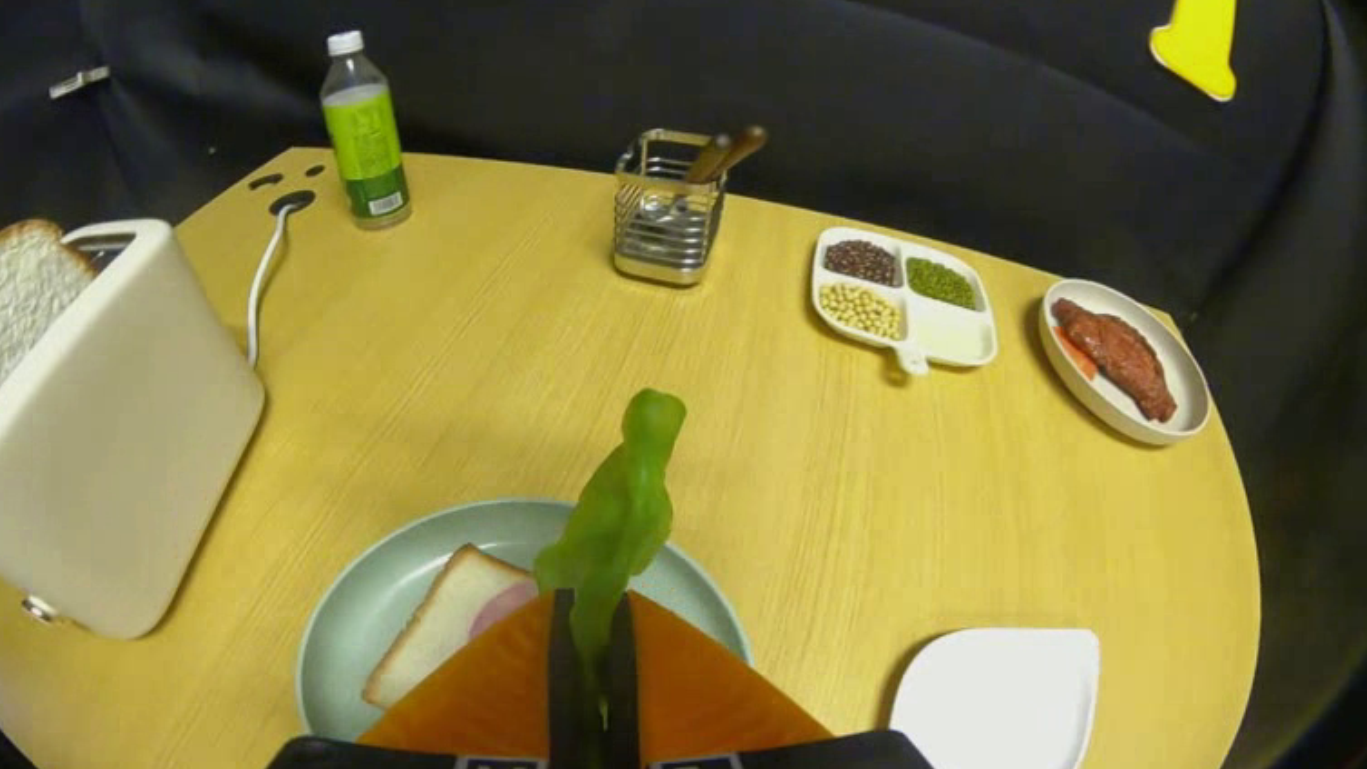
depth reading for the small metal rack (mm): 423
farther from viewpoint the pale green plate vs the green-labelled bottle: green-labelled bottle
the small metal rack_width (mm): 80
